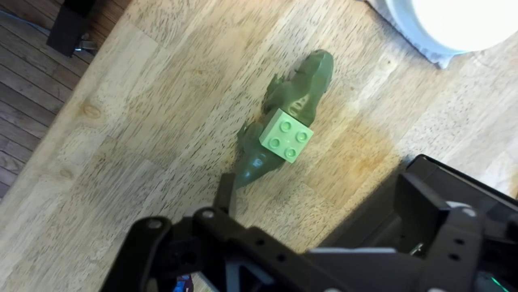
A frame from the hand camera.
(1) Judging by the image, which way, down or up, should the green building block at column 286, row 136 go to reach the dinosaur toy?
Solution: Up.
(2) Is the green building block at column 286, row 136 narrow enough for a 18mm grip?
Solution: Nope.
